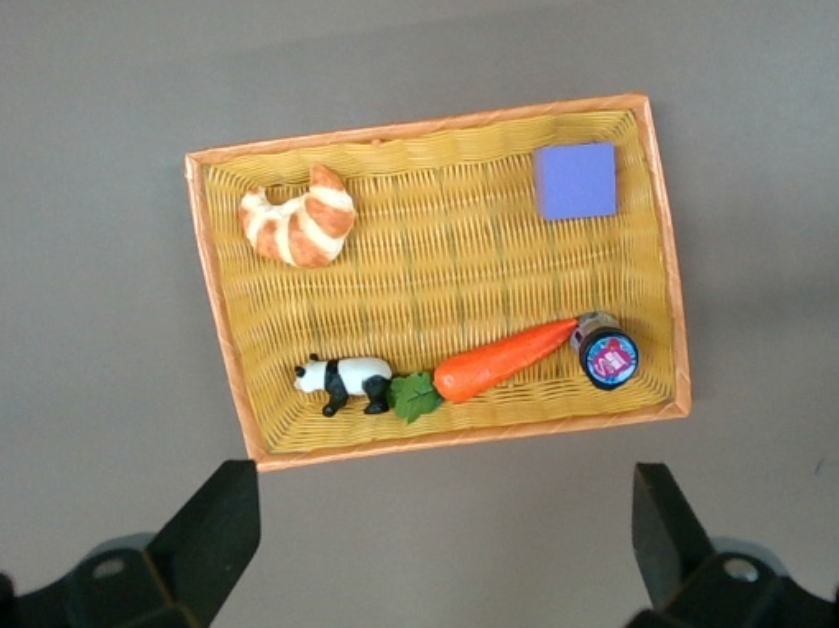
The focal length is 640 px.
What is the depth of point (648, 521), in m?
0.14
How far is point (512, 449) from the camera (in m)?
0.63
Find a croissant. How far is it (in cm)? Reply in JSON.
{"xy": [303, 232], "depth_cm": 55.0}
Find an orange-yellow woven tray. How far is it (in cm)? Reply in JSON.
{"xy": [449, 265], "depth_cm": 60.1}
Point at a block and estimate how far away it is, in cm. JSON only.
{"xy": [573, 175], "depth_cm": 53.1}
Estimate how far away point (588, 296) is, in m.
0.60
